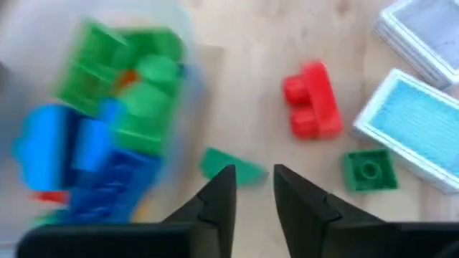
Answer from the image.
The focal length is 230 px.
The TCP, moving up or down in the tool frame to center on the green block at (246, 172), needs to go 1.8 inches down.
